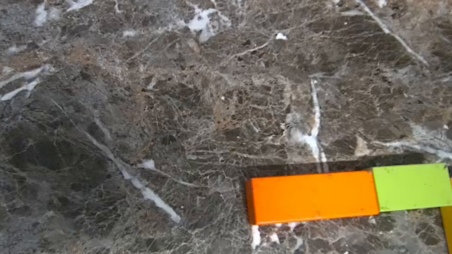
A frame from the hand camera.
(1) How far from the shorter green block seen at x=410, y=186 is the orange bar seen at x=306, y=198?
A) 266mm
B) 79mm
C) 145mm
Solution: B) 79mm
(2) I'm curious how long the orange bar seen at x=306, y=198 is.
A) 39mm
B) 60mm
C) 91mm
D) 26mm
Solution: C) 91mm
